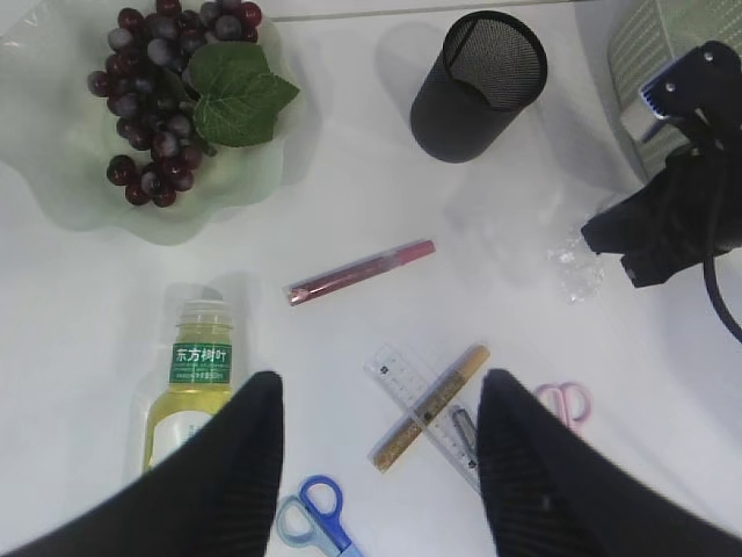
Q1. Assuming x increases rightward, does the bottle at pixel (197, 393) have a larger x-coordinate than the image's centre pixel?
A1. no

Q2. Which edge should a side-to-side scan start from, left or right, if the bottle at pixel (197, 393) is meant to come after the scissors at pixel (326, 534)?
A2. right

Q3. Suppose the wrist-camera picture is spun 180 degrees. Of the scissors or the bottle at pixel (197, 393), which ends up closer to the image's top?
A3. the scissors

